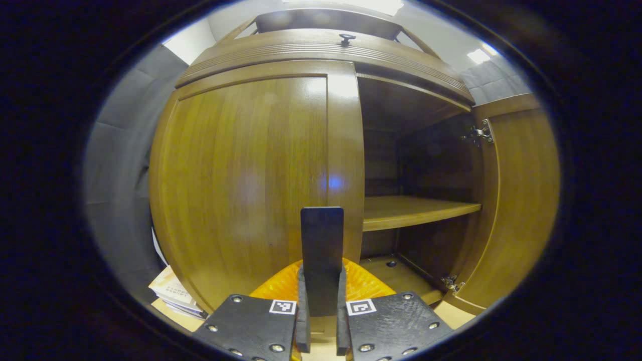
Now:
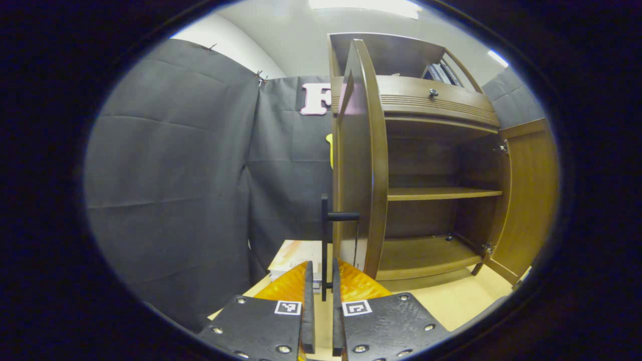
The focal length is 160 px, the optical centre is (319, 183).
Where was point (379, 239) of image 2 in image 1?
moved
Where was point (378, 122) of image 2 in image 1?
moved
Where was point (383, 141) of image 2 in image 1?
moved
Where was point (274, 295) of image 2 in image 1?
on the gripper
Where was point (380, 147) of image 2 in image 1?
moved
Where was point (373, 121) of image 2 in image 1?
moved
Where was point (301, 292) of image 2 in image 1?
on the gripper
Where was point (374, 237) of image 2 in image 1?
moved
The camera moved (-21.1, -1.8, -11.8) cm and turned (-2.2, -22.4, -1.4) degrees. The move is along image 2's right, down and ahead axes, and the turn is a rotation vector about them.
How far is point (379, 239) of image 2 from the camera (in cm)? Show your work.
In image 1: it moved, so can't triangulate
Depth by eye ≈ 11.5 cm
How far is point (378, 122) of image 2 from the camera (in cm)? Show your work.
In image 1: it moved, so can't triangulate
Depth by eye ≈ 11.0 cm
